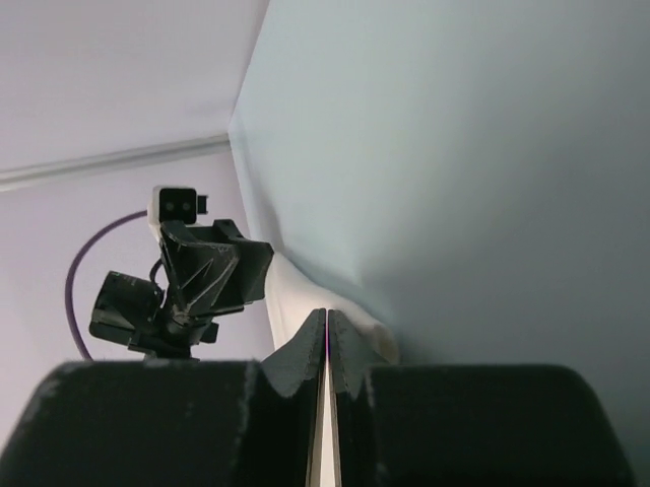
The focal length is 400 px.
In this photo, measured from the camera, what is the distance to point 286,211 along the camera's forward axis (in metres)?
0.329

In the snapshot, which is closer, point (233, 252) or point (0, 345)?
point (233, 252)

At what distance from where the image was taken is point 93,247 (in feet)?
2.438

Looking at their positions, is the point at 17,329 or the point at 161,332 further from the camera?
the point at 17,329

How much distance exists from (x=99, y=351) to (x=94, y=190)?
321 mm

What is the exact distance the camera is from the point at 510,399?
0.121 ft

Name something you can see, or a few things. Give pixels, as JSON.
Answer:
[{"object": "white cloth", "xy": [288, 294]}]

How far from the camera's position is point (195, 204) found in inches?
17.00

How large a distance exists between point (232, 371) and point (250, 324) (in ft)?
2.795

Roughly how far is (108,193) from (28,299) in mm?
248

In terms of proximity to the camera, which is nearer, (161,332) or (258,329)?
(161,332)

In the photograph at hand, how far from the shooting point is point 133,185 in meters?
0.738

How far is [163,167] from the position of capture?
746 millimetres

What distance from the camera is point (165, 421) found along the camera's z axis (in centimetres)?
3.7

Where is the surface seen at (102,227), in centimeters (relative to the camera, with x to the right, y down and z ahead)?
(-42.6, -3.2, 73.8)

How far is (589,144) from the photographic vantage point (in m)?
0.062

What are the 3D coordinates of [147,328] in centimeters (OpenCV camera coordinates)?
(-19.8, 9.1, 43.0)
